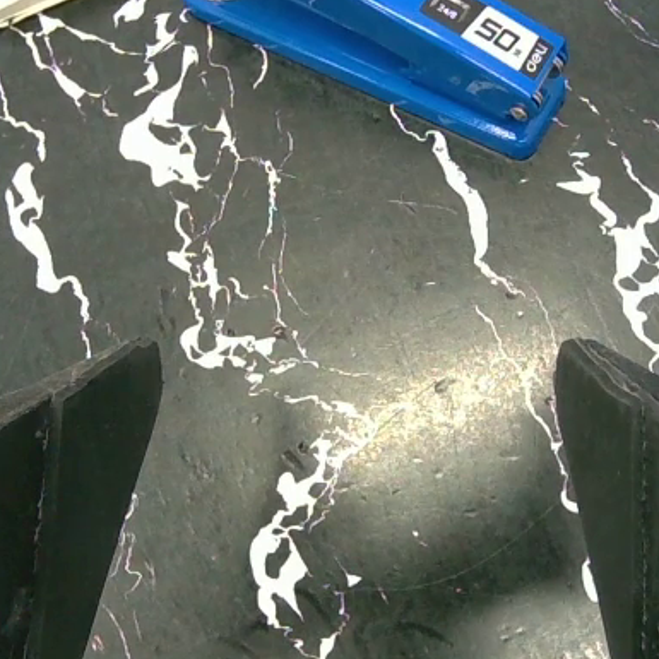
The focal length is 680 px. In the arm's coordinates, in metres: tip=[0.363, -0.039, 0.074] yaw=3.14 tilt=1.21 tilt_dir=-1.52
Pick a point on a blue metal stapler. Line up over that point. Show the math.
Blue metal stapler: at (377, 21)
Going straight down, the gripper lands at: (390, 392)
Offset right in the image ≈ 0.002 m
Offset up in the image ≈ 0.105 m
Image right, in the arm's axes = (cos(yaw), sin(yaw)) = (cos(3.14), sin(3.14)) = (-1.000, 0.002)
Image up, in the arm's axes = (-sin(yaw), cos(yaw)) = (-0.002, -1.000)
Move = offset right × image right + offset up × image up = 0.002 × (-1.000, 0.002) + 0.105 × (-0.002, -1.000) = (-0.002, -0.105) m
New position = tip + move = (0.363, -0.039) + (-0.002, -0.105) = (0.361, -0.144) m
Distance to move = √((-0.002)² + (-0.105)²) = 0.105 m
Lined up before moving (within 0.02 m)? 0.105 ≥ 0.02, so no
